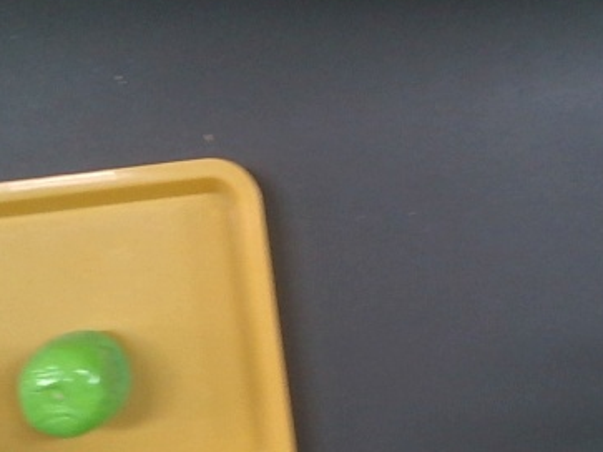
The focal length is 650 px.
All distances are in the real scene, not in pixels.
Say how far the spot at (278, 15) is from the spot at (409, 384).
approx. 313mm
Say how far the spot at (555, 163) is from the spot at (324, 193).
approx. 193mm
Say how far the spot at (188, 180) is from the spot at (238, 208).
approx. 42mm
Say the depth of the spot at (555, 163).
approx. 524mm
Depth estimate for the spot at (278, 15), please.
approx. 515mm
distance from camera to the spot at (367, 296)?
approx. 518mm
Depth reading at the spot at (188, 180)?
approx. 490mm
